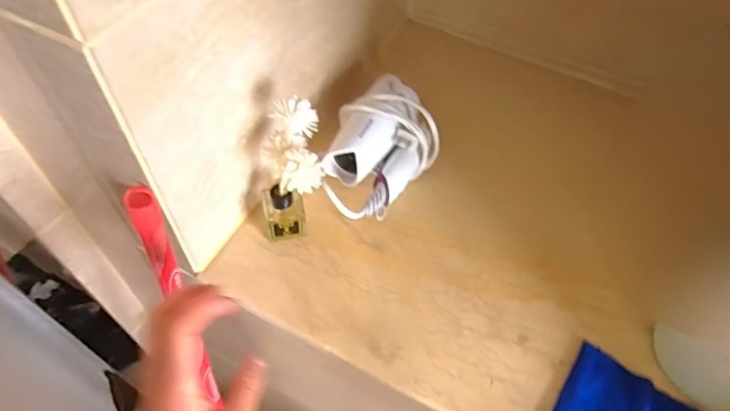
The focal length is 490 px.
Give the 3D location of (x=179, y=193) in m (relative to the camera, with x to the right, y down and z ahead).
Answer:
(-0.155, -0.010, 0.410)

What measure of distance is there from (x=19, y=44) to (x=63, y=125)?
3.77 inches

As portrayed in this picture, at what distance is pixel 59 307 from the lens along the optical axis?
129.1 cm

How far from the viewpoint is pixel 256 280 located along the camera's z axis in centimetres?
49.4

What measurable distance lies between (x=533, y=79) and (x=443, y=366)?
16.66 inches

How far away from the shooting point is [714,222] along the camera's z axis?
50.8 centimetres

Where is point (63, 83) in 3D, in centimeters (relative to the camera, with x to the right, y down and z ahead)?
(-28.5, -11.5, 46.6)

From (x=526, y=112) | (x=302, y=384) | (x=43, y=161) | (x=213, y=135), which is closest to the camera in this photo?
(x=213, y=135)

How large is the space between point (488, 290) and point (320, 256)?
17.6 centimetres

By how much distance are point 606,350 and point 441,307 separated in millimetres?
164

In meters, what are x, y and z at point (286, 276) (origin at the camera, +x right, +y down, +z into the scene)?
(-0.080, 0.072, 0.502)

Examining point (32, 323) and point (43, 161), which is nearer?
point (43, 161)

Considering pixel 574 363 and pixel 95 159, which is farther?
pixel 95 159

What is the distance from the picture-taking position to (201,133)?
0.403 metres

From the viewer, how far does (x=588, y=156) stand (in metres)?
0.611

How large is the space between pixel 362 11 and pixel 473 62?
0.666 ft

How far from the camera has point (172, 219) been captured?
419 mm

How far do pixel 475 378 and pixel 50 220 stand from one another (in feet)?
1.531

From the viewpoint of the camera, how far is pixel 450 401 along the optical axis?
0.443 metres

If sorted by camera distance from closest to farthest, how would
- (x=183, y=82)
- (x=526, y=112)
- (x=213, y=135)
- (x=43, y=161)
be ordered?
1. (x=183, y=82)
2. (x=213, y=135)
3. (x=43, y=161)
4. (x=526, y=112)

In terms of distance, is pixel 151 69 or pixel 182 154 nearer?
pixel 151 69

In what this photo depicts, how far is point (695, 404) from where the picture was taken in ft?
1.434

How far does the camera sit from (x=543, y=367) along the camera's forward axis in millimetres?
460
